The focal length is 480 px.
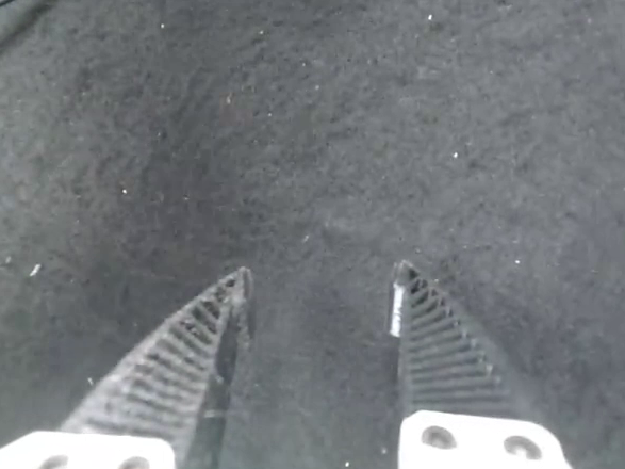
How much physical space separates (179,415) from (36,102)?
0.407 feet

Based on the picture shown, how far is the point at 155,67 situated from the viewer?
157 mm

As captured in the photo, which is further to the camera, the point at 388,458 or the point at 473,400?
the point at 388,458

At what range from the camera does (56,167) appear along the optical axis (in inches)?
6.06

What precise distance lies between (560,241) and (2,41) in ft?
0.63

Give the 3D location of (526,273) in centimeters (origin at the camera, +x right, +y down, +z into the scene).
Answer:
(6.3, 1.1, 14.7)

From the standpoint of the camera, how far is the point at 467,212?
0.489 ft

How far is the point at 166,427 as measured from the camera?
0.268ft

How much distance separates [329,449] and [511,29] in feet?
0.46

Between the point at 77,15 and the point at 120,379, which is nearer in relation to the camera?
the point at 120,379

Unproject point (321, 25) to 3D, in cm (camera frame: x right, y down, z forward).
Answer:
(0.3, -6.8, 15.7)

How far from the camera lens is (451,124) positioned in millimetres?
152

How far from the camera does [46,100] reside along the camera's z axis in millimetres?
156

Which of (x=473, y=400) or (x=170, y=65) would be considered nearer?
(x=473, y=400)

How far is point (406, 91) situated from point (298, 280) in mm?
69

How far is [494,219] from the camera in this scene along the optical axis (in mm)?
148

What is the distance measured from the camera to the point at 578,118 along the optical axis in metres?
0.15

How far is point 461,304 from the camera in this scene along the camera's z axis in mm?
146

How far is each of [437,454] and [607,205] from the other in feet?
0.36

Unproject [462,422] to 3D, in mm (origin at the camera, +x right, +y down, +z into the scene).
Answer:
(24, 30, 80)

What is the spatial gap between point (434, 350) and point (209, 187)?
0.09m
